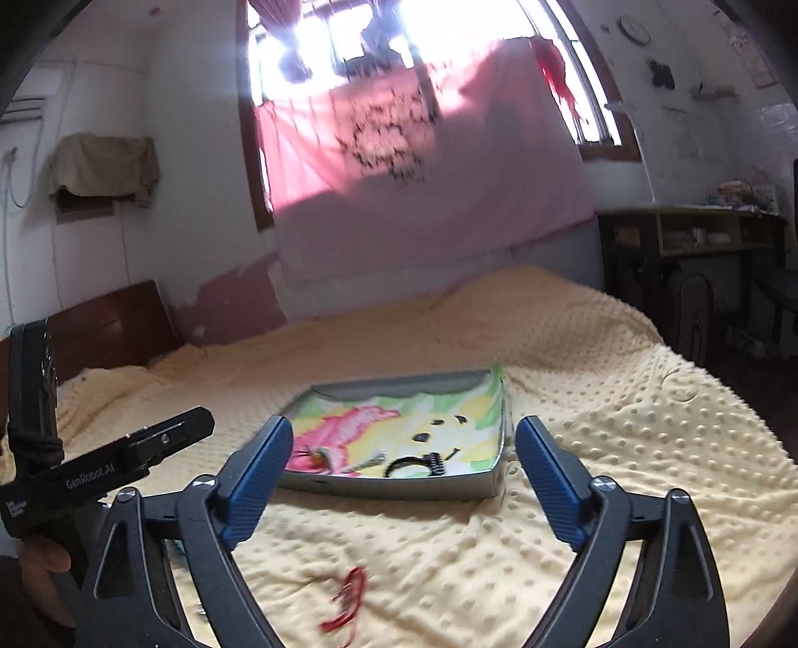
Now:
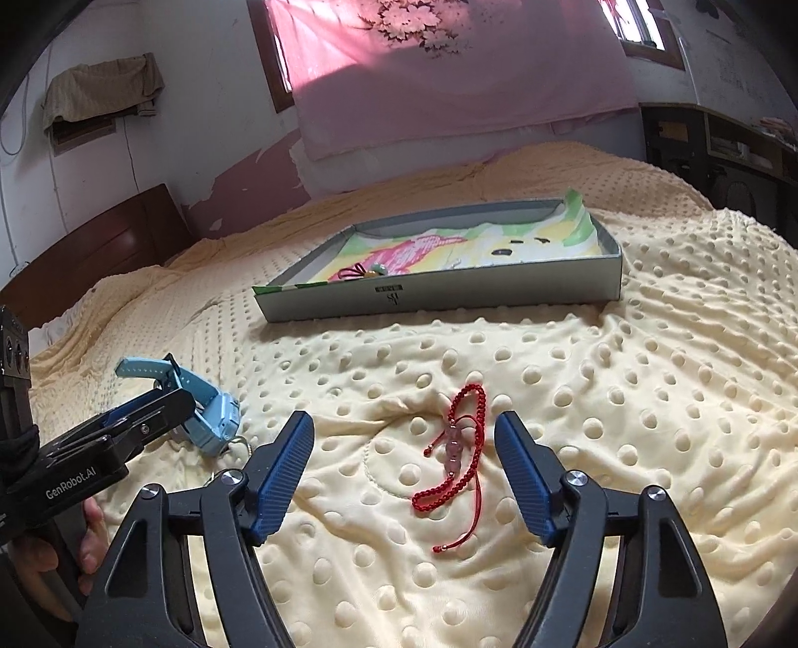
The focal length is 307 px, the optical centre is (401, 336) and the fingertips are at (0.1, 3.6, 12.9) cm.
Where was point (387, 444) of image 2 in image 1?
[310, 592]
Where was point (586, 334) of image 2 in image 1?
[450, 533]
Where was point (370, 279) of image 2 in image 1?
[309, 474]
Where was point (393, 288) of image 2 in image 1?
[324, 483]
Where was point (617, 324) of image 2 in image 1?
[480, 523]
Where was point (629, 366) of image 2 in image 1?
[472, 562]
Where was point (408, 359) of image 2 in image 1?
[328, 541]
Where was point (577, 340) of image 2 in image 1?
[439, 540]
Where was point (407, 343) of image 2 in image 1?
[328, 531]
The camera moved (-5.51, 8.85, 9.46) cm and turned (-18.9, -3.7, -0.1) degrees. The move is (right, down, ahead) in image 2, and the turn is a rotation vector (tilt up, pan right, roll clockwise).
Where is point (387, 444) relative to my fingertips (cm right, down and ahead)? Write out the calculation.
Same point in image 1: (310, 592)
Lens distortion: too large to triangulate
Depth by eye ≈ 14.7 cm
Right of the camera ≈ -0.7 cm
Down from the camera ≈ 5.4 cm
Offset = (right, down, depth) - fingertips = (-0.7, 5.4, 14.7) - (0.1, 3.6, 12.9) = (-0.8, 1.8, 1.8) cm
Would the fingertips close on that exact spot? no
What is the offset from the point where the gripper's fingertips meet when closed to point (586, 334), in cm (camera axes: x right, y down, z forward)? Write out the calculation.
Same point in image 1: (450, 533)
Lens distortion: too large to triangulate
Depth by eye ≈ 15.8 cm
Right of the camera ≈ 10.9 cm
Down from the camera ≈ -0.1 cm
Offset = (right, down, depth) - fingertips = (10.9, -0.1, 15.8) - (0.1, 3.6, 12.9) = (10.8, -3.7, 2.9) cm
Would the fingertips close on that exact spot? no
